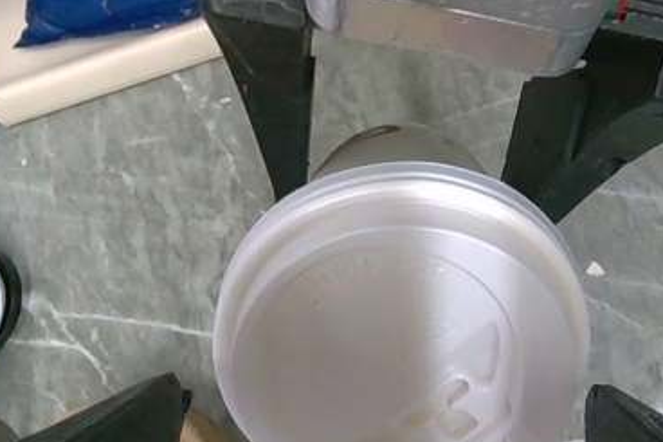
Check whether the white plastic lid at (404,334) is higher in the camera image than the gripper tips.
yes
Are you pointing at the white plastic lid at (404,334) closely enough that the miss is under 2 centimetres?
yes
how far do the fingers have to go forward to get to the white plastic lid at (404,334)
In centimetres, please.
1.4
